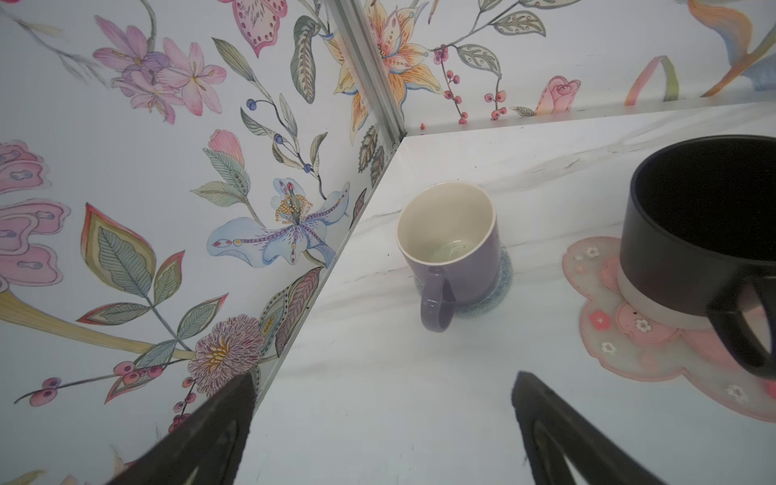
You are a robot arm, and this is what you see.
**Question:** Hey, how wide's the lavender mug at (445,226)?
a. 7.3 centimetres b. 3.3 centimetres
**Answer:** a. 7.3 centimetres

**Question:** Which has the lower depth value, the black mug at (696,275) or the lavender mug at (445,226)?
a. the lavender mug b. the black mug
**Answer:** b. the black mug

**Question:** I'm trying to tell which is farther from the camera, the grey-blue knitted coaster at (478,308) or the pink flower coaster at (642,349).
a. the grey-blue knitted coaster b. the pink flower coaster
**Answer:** a. the grey-blue knitted coaster

